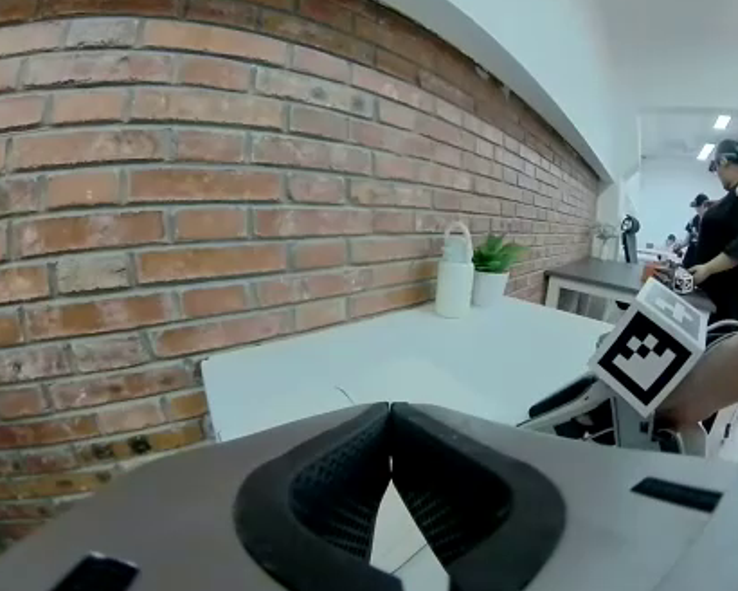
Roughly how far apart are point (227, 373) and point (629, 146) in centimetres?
318.6

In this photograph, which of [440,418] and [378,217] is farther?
[378,217]

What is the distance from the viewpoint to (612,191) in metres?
1.80

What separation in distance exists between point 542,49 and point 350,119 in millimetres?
789

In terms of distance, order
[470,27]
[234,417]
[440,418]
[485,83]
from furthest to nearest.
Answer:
[485,83], [470,27], [234,417], [440,418]

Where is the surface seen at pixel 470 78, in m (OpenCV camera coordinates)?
(0.296, -0.643, 0.629)

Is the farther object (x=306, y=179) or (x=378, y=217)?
(x=378, y=217)

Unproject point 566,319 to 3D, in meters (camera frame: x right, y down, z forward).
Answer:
(0.511, 0.072, 0.609)

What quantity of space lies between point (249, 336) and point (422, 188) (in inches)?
19.73

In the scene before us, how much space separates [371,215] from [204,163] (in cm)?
32.7

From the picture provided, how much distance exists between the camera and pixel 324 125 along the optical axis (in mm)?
443

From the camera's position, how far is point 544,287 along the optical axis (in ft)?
4.26

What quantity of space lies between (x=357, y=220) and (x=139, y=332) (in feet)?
1.41

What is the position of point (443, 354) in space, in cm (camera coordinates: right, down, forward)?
(13.2, 10.5, 46.8)

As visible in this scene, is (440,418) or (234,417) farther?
(234,417)

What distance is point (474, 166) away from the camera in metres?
0.72

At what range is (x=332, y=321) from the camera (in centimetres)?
55.6

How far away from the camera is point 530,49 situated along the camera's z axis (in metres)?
0.55

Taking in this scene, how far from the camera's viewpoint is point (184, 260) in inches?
14.60

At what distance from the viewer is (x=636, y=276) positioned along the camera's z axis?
48.54 inches

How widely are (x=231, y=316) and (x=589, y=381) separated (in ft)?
1.66

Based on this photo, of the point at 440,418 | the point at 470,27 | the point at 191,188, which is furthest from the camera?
the point at 470,27

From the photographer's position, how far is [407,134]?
21.82 inches
